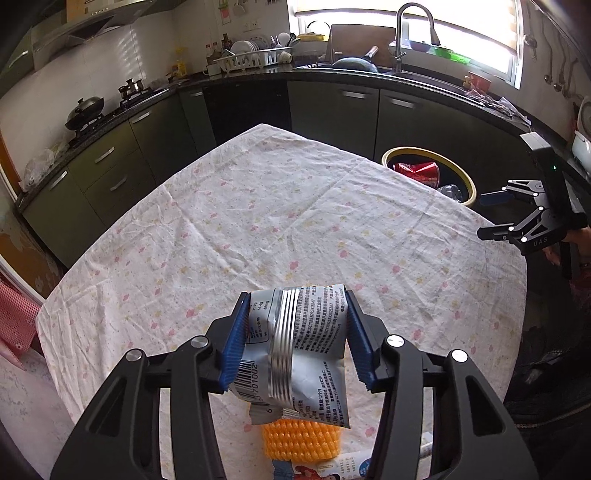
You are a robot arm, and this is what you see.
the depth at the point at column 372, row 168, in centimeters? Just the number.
35.0
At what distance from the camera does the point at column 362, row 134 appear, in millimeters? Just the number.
822
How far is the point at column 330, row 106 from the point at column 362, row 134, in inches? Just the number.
6.8
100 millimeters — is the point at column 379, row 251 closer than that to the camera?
No
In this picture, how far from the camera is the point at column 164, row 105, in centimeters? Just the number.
111.3
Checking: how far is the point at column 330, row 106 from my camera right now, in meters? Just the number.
0.803
